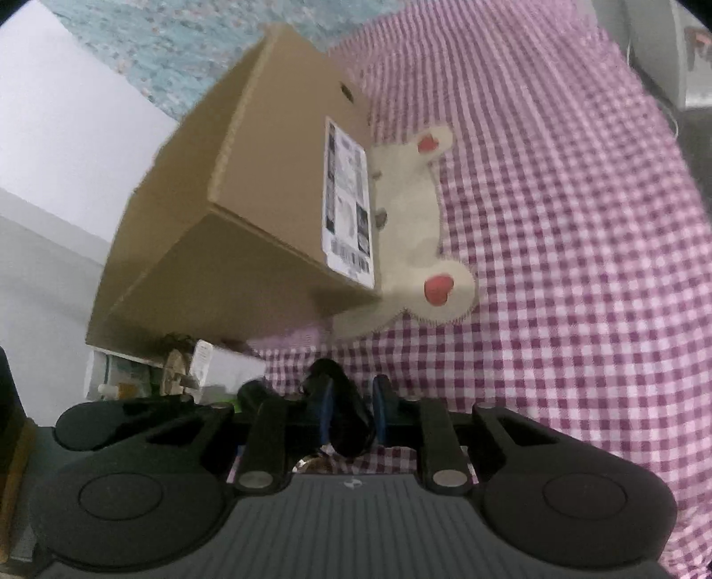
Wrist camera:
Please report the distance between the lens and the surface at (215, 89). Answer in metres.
About 0.239 m
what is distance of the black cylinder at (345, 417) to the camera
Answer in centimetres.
About 13.8 cm
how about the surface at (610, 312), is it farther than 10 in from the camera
No
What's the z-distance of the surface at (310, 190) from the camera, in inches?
About 6.2 in
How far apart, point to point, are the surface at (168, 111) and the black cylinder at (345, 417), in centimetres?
About 119.5 cm
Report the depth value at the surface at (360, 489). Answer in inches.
About 2.1 in
